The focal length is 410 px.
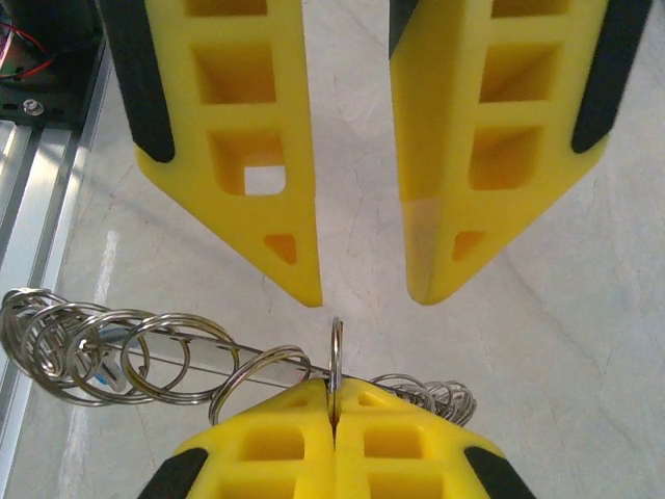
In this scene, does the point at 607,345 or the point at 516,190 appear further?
the point at 607,345

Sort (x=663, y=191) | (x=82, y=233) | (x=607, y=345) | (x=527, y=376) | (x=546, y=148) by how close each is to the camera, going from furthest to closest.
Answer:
(x=663, y=191), (x=607, y=345), (x=527, y=376), (x=82, y=233), (x=546, y=148)

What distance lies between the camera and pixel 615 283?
385 millimetres

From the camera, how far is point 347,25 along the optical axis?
0.452 metres

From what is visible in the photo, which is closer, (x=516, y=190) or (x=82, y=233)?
(x=516, y=190)

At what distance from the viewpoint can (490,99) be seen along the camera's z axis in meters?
0.070

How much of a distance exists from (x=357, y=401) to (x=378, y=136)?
1.155 feet

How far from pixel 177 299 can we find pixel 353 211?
0.164 m

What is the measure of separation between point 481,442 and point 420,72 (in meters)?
0.066

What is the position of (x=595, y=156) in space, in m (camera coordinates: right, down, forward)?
(0.042, -0.015, 0.063)

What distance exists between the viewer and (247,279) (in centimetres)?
32.1

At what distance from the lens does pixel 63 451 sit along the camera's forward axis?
0.257 m

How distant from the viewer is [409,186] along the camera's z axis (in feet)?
0.283

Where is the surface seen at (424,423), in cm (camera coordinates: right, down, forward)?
(1.7, 3.0, 7.0)

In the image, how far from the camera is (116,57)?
0.054 meters

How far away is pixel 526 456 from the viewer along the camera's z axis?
1.009 ft

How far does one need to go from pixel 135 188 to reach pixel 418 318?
0.836ft

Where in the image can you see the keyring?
(335, 348)
